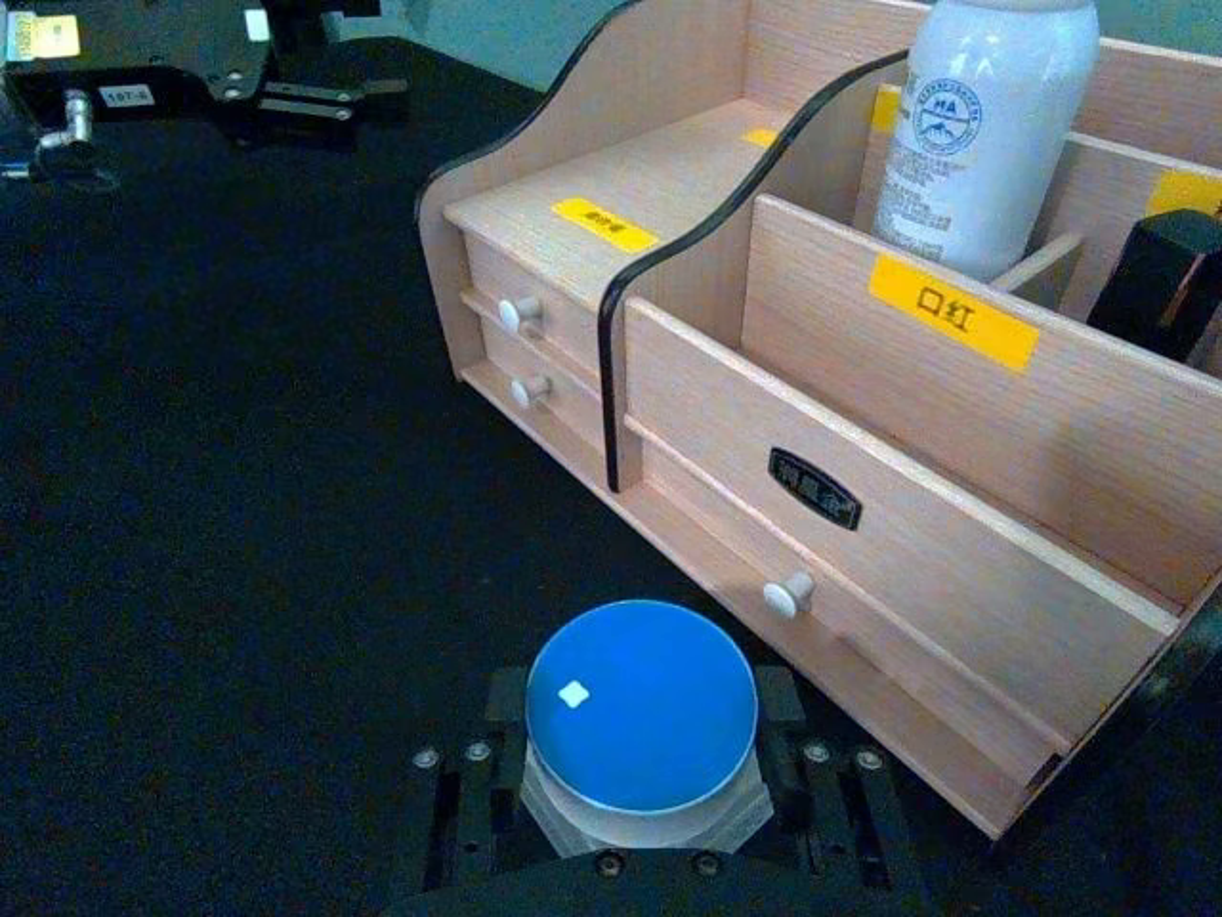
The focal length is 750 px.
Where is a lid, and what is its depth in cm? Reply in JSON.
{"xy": [642, 688], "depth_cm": 15.6}
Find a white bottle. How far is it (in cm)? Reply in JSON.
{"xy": [999, 67], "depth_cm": 18.0}
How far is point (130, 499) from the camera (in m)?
0.305
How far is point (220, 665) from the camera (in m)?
0.248
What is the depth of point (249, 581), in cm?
27.2
